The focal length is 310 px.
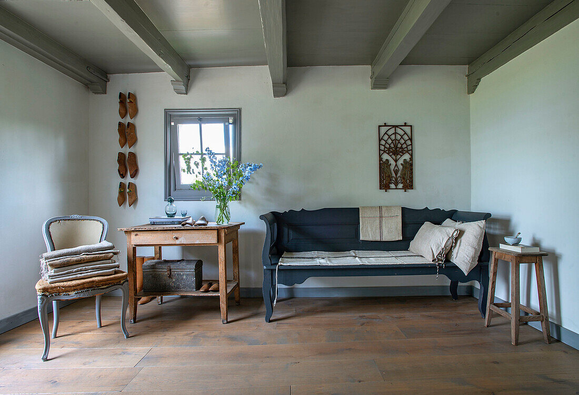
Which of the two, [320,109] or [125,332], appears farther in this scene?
[320,109]

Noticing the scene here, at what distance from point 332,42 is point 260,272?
8.42 ft

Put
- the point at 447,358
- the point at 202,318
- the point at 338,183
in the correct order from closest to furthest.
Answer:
the point at 447,358
the point at 202,318
the point at 338,183

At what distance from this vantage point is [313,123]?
3.55 m

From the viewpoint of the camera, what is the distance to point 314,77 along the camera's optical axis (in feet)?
11.7

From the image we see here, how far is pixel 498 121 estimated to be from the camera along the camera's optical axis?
3.11m

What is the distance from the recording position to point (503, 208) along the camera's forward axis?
3.02m

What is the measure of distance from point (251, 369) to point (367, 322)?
1193mm

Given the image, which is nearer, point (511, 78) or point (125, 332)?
point (125, 332)

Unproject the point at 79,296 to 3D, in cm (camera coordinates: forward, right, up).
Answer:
(227, -156, -73)

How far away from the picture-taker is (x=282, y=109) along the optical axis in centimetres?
355

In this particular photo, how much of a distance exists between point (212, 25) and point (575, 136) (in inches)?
121

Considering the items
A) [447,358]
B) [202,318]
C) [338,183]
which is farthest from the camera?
[338,183]

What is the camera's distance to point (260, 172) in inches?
139

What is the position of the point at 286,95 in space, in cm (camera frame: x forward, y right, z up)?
(355, -4, 119)

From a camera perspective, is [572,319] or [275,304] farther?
[275,304]

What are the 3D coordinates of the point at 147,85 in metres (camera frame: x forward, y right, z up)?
(3.62, -1.68, 1.33)

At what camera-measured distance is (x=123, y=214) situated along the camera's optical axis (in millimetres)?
3590

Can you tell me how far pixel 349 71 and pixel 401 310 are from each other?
268 centimetres

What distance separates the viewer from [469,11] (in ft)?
8.41

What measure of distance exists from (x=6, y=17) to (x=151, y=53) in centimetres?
107

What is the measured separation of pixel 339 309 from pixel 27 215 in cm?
312

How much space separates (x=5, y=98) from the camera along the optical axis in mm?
2656
